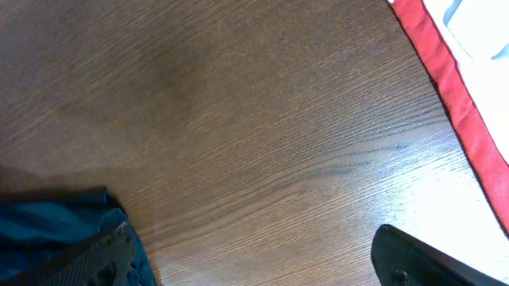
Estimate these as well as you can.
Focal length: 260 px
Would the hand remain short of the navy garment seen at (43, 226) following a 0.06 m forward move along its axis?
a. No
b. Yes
b
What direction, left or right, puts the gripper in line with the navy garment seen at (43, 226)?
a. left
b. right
a
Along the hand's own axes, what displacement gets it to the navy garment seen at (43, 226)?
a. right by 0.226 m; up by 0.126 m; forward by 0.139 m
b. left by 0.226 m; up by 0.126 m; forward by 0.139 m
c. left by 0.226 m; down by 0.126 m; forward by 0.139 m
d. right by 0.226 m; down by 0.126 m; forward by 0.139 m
c
